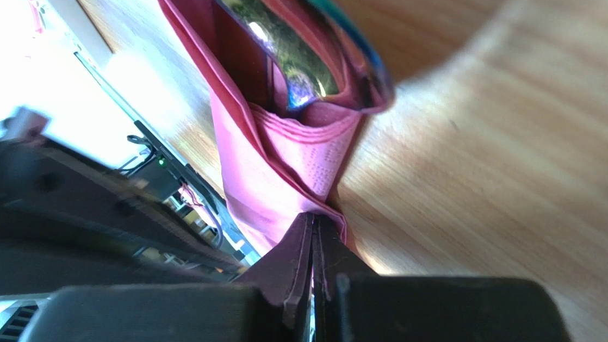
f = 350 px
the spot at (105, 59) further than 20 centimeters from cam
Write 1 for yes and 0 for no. 1
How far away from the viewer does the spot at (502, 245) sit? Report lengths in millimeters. 68
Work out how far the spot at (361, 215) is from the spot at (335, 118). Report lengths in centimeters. 4.4
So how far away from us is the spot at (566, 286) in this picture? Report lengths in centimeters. 6.2
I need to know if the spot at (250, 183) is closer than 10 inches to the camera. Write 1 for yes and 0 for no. 1
